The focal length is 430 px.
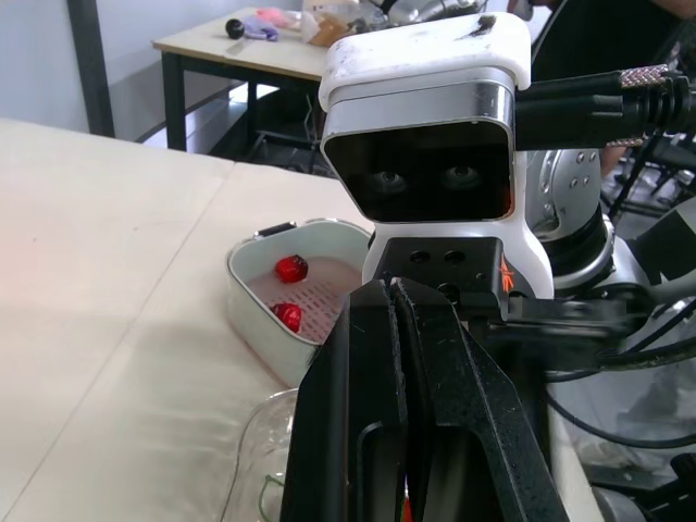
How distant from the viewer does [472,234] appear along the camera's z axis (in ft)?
0.418

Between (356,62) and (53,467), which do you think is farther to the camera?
(53,467)

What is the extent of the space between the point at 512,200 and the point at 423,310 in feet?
0.172

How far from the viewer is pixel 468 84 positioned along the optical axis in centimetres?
8.6

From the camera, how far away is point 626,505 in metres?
0.446

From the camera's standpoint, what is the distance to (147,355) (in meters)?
0.366

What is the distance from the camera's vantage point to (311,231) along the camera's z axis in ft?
1.476

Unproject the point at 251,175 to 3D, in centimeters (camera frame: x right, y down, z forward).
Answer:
(-16.0, -14.3, 68.3)

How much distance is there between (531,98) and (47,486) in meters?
0.345

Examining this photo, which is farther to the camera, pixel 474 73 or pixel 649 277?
pixel 649 277

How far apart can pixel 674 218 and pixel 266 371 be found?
0.317 metres

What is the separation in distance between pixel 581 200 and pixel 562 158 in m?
0.032

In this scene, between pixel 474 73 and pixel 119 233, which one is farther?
pixel 119 233

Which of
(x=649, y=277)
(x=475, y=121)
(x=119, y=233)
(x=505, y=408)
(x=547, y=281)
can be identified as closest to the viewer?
(x=505, y=408)

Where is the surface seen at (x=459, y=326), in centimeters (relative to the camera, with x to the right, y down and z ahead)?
(1.8, 1.0, 7.1)

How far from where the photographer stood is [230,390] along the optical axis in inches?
13.61

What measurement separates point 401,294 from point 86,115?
1.225 m

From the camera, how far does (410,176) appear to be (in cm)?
10.4

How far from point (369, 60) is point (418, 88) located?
0.013 meters

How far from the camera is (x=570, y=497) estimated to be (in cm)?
31.0

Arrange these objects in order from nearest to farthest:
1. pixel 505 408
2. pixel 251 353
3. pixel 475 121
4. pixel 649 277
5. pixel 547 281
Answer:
pixel 505 408 < pixel 475 121 < pixel 547 281 < pixel 649 277 < pixel 251 353

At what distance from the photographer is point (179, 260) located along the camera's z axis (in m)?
0.474

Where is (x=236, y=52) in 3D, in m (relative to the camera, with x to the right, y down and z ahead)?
(-0.325, -0.599, 1.196)
